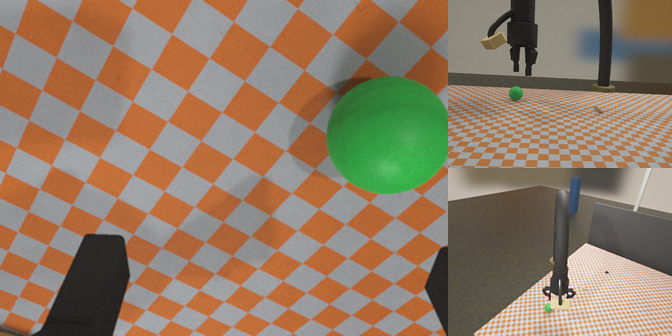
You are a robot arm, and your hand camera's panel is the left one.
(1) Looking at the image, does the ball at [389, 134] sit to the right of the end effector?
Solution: yep
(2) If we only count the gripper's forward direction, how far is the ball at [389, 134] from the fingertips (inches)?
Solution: Around 1.8 in to go.
